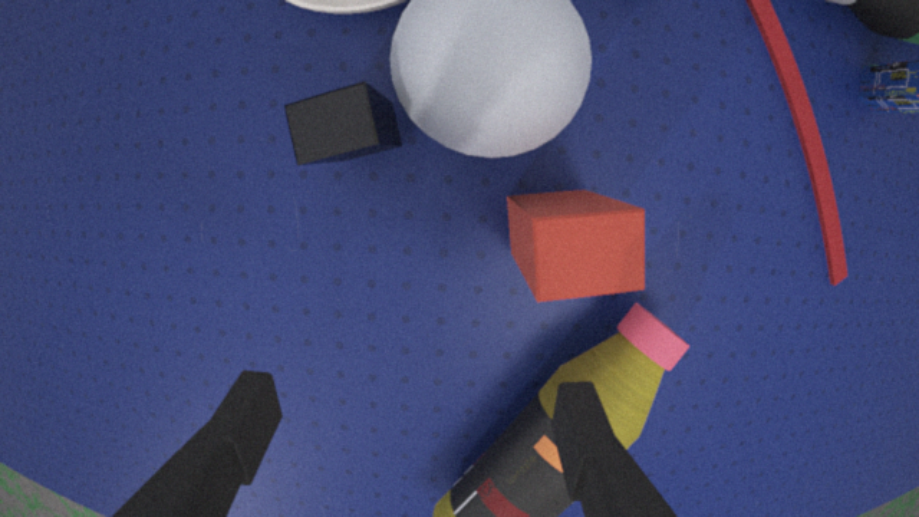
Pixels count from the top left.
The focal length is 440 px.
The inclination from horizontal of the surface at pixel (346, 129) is 0 deg.
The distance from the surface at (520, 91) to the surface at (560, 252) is 5 centimeters.
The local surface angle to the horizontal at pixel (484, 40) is 9 deg.
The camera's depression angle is 76 deg.
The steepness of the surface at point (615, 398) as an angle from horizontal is 31 deg.
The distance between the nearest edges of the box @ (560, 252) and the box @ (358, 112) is 5 centimeters.
